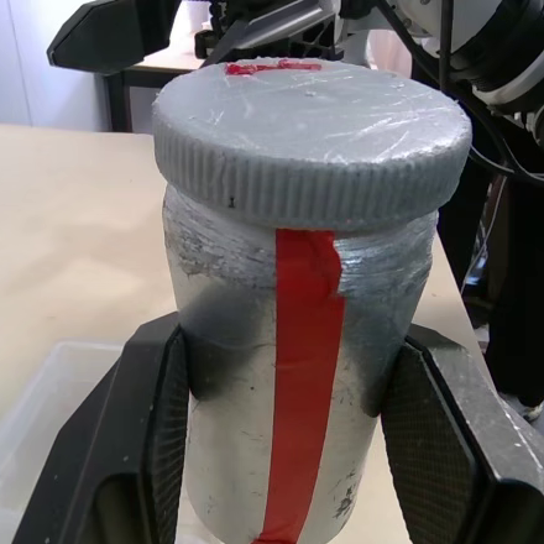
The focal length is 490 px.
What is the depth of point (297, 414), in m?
0.080
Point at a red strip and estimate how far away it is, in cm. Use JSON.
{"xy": [310, 308], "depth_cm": 6.7}
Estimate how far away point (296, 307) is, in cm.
6.7
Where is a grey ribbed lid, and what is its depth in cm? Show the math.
Location: (340, 147)
Endpoints: (155, 139), (468, 149)
Size in pixels = √((468 - 155)² + (149 - 139)²) = 313 px
Physical size ≈ 4.3 cm
Distance from the camera = focal length · physical size / size in pixels = 490 · 4.3 / 313 = 6.7 cm
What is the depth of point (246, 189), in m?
0.061
